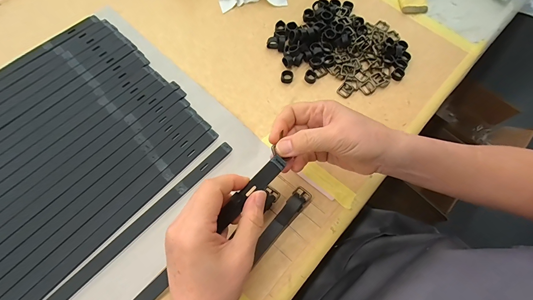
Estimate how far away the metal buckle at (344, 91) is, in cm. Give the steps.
Endpoints: (350, 85), (341, 96)
True span ≈ 2.2 cm
Apparent span = √((350 − 341)² + (96 − 85)²) = 14 px
Focal length ≈ 270 px
Distance from the camera = focal length × true span / apparent span = 270 × 2.2 / 14 = 42.4 cm
